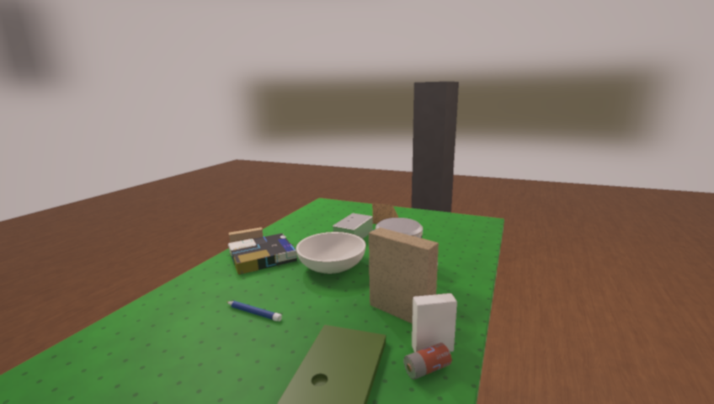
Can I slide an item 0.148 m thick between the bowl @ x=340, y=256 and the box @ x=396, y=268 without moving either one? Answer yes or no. no
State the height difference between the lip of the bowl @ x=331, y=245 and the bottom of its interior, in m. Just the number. 0.041
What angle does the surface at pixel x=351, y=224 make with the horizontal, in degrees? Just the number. 1
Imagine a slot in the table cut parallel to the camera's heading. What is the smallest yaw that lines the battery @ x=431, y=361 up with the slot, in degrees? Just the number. 65
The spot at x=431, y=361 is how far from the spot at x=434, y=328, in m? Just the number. 0.041
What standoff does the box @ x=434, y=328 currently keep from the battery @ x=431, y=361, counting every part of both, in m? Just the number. 0.004
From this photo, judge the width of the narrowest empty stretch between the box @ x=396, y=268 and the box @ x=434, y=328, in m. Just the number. 0.029
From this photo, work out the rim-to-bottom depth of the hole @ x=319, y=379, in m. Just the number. 0.006
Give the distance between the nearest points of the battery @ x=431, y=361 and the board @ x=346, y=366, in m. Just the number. 0.030
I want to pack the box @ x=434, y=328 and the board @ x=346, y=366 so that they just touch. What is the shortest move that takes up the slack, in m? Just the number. 0.034
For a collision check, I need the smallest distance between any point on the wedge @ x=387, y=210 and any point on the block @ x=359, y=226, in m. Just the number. 0.043
